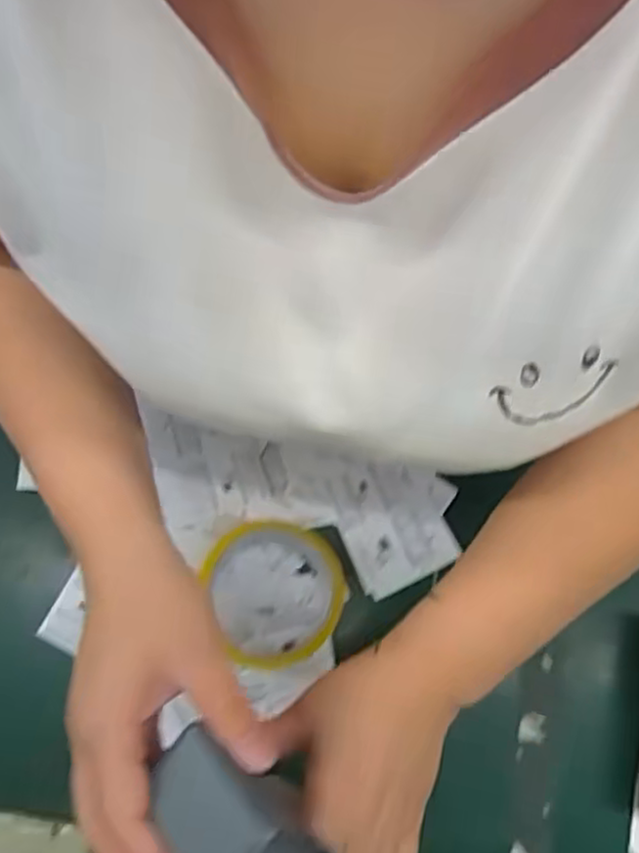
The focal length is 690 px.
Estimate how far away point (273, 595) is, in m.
0.425
